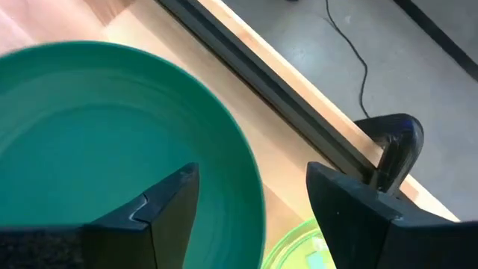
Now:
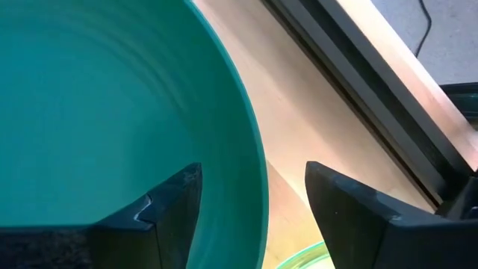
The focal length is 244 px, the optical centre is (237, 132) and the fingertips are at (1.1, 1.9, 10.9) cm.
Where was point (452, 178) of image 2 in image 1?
[365, 172]
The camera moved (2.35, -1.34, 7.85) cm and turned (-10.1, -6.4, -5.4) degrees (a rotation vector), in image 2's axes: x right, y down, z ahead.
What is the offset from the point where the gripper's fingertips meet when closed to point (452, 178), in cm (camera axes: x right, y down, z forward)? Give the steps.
In image 1: (365, 172)
Lens distortion: small
With the camera's turn undone = (365, 172) rotated by (10.1, 6.4, 5.4) degrees = (397, 144)
Disparity in x = 397 - 452 = -55 px
Pixels from centre = 397 - 237 = 160 px
Depth = (focal length · move right - pixels from centre · move ahead) / disparity = (244 · 2.35 - 160 · 7.85) / (-55) = (573.4 - 1256) / (-55) = -682.6 / (-55) = 12.4 cm
Right of the camera ≈ 11.1 cm
Down from the camera ≈ 2.4 cm
From the fingertips = (right, down, depth) - fingertips = (11.1, 2.4, 12.4) - (1.1, 1.9, 10.9) = (10.0, 0.5, 1.5) cm
Between the fingers? no
